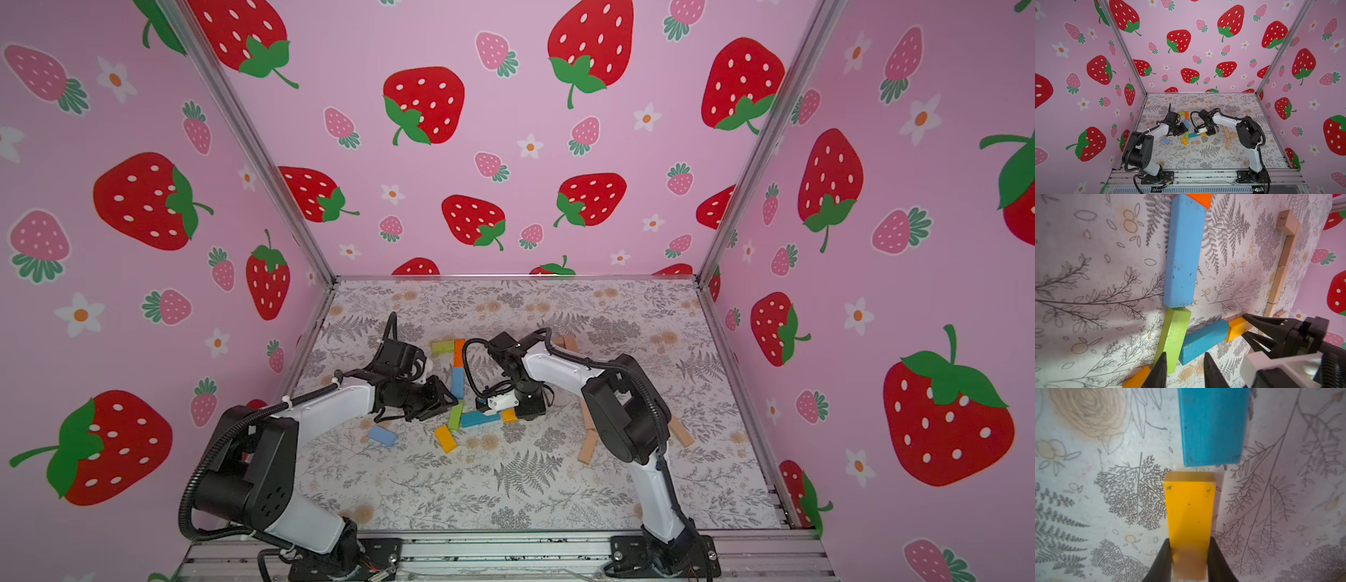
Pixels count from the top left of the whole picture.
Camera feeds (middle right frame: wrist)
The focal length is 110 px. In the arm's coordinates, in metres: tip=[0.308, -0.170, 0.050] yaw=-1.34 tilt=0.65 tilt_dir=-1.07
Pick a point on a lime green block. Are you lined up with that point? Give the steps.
Lime green block: at (1174, 338)
Where the gripper would land if it went straight down: (1172, 339)
Gap right in the image ≈ 0.002 m
Gap up in the image ≈ 0.001 m
Image right, in the arm's axes = (cos(yaw), sin(yaw)) = (cos(-1.34), sin(-1.34)) = (0.229, -0.973)
Image up, in the arm's axes = (-sin(yaw), cos(yaw)) = (0.973, 0.229)
Move = gap right × image right + gap up × image up = 0.002 × (0.229, -0.973) + 0.001 × (0.973, 0.229) = (0.001, -0.002) m
Target = tip + move = (0.308, -0.170) + (0.001, -0.002) = (0.309, -0.172) m
Length of the move = √(0.001² + (-0.002)²) = 0.002 m
Lined up (within 0.02 m)? 0.002 < 0.02, so yes
